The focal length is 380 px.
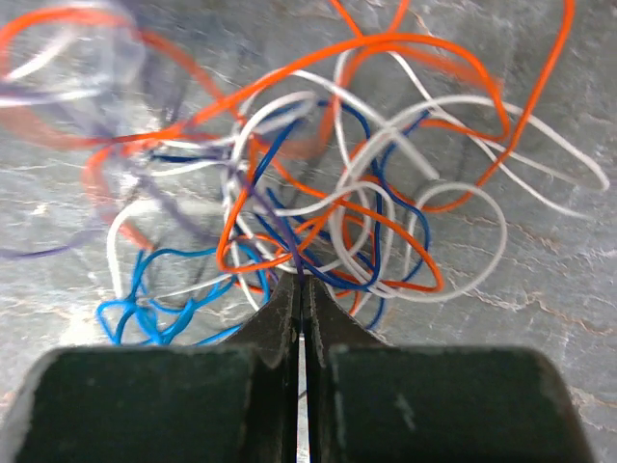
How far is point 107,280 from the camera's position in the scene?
0.520 ft

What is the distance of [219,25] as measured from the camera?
0.425ft

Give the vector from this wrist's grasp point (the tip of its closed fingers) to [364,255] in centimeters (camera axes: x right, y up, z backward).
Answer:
(2.6, 0.9, -0.6)

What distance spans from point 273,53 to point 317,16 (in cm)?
1.9

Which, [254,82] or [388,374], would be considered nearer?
[388,374]

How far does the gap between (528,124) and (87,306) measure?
194 millimetres

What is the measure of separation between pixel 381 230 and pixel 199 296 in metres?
0.082

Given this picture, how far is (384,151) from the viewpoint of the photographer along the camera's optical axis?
14.3 cm

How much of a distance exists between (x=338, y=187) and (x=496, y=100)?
0.066m

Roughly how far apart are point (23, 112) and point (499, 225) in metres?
0.188

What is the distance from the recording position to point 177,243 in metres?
0.154

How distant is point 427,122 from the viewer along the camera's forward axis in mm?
140

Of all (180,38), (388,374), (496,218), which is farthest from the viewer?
(496,218)

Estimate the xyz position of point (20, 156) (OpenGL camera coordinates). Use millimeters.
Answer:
(-109, 29, -142)

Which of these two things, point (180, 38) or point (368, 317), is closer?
point (180, 38)

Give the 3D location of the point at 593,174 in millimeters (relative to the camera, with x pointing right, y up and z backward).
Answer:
(113, 23, -146)

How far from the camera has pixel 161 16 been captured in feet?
0.422

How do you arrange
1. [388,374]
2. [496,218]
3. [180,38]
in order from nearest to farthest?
[388,374]
[180,38]
[496,218]

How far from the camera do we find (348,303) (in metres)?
0.162

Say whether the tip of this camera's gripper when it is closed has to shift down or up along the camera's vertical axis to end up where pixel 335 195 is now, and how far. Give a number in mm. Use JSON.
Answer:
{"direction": "up", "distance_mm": 32}

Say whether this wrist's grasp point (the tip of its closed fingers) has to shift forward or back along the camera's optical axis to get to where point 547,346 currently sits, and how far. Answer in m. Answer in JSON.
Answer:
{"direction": "forward", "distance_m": 0.021}

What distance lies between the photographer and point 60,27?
0.424 ft

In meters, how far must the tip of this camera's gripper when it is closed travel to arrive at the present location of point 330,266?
0.014

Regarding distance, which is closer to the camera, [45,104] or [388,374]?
[388,374]

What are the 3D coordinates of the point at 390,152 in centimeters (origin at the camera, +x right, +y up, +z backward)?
(3.2, 3.0, -14.3)

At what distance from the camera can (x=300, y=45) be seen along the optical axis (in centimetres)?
13.2

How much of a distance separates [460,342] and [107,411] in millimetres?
167
